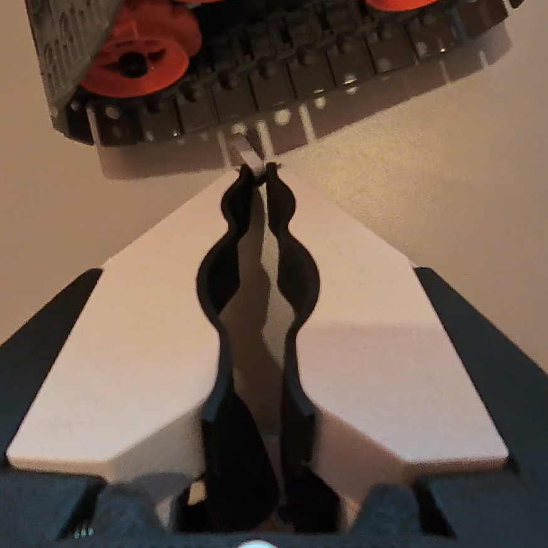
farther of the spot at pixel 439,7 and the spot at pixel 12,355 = spot at pixel 439,7
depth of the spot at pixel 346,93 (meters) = 0.149
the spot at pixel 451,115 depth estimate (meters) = 0.145
